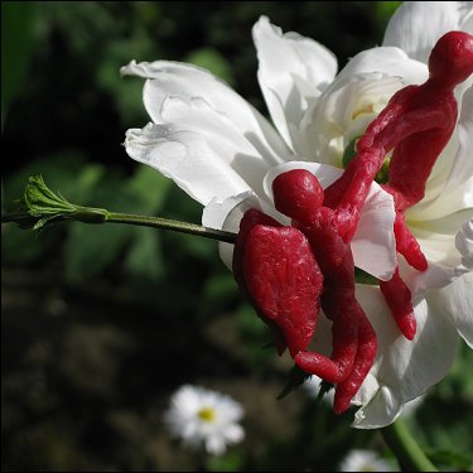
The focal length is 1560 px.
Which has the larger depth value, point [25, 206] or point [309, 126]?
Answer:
point [309, 126]
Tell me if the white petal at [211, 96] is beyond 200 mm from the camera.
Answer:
yes
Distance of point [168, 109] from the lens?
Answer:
about 309 mm
